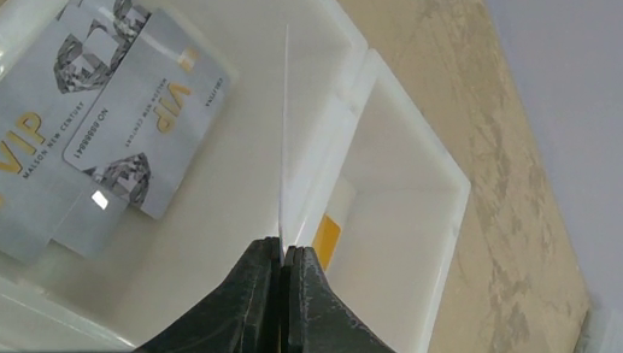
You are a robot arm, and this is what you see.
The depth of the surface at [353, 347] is 7.7 cm.
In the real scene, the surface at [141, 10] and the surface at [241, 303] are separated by 18.8 cm, point to point.
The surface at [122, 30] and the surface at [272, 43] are 6.9 cm apart.
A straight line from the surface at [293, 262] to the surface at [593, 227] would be 67.4 cm long.
